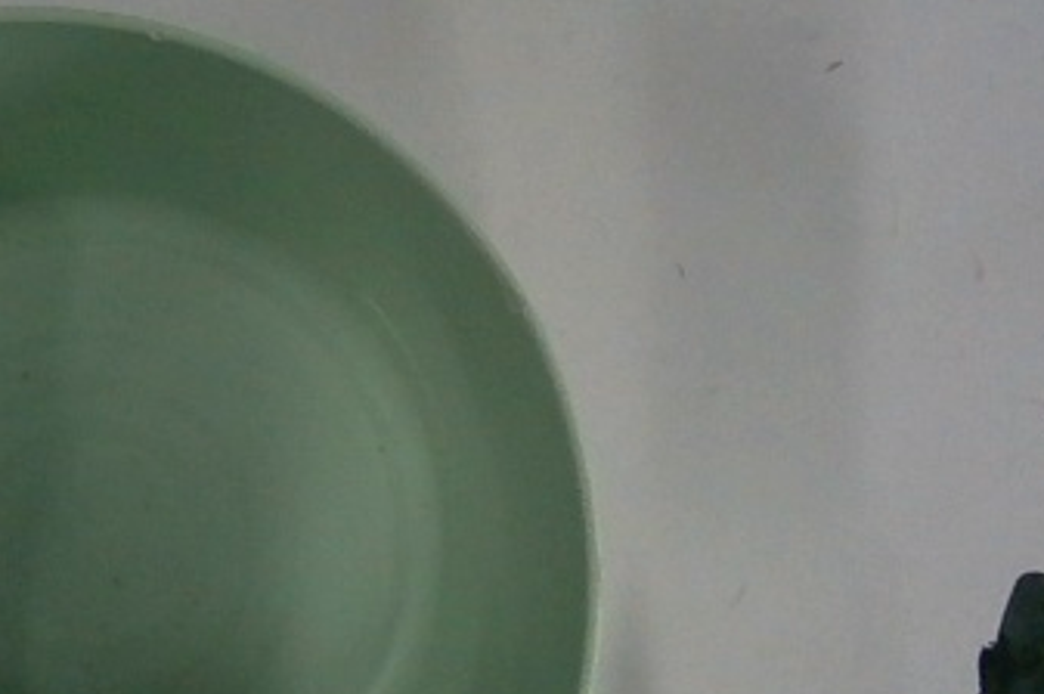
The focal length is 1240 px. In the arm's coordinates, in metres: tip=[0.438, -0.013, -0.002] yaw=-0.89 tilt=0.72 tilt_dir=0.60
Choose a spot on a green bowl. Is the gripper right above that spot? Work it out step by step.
Green bowl: pixel (7, 537)
Spot straight below the gripper: (410, 574)
Error right in the image ≈ -0.054 m
Error up in the image ≈ 0.004 m
Image right, in the arm's axes = (cos(yaw), sin(yaw)) = (cos(-0.89), sin(-0.89)) = (0.629, -0.777)
Image up, in the arm's axes = (-sin(yaw), cos(yaw)) = (0.777, 0.629)
Move = error right × image right + error up × image up = -0.054 × (0.629, -0.777) + 0.004 × (0.777, 0.629) = (-0.031, 0.044) m
New position = tip + move = (0.438, -0.013) + (-0.031, 0.044) = (0.407, 0.031) m
Distance to move = √((-0.031)² + 0.044²) = 0.054 m
Lined up (within 0.02 m)? 0.054 ≥ 0.02, so no
